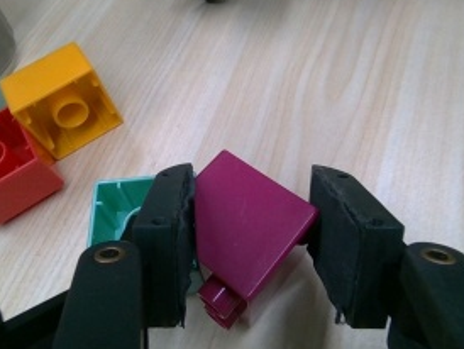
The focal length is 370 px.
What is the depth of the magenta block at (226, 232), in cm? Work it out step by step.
Physical span: about 2.6 cm
Endpoints: (195, 207), (273, 270)
Span in the image = sqrt((273 - 195)^2 + (270 - 207)^2) = 100 px
Distance from the camera = focal length * physical span / span in the image = 370 * 2.6 / 100 = 9.6 cm
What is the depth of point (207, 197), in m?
0.098
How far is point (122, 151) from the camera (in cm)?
15.0
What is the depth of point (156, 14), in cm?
18.9
